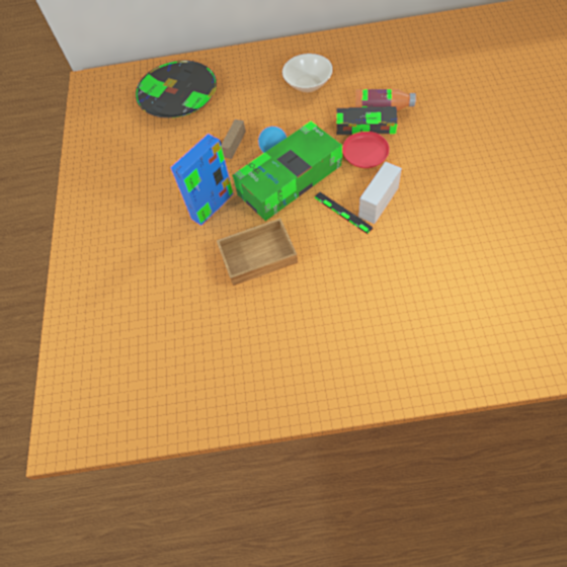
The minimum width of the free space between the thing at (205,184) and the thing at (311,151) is 0.8 cm.
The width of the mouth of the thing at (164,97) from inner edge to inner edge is 20.7 cm.
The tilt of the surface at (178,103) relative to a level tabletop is 0°.
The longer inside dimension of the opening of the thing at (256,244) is 13.4 cm.
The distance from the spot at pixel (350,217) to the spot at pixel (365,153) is 18.6 cm.
